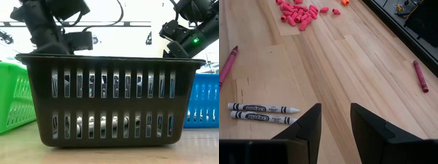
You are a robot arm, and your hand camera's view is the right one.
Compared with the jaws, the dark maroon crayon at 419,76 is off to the right.
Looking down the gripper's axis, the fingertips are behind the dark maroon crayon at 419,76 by 8 inches.
